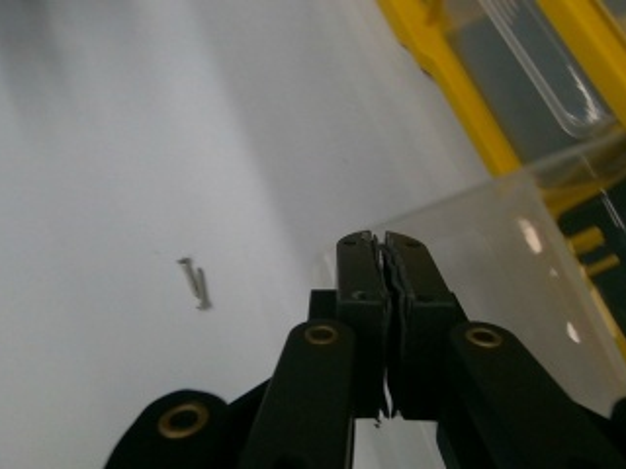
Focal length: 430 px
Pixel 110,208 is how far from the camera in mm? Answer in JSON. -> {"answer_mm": 272}
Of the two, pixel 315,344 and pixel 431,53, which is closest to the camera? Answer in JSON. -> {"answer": "pixel 315,344"}
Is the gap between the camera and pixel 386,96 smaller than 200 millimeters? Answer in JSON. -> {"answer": false}
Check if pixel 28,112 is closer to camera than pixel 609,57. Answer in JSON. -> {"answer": false}
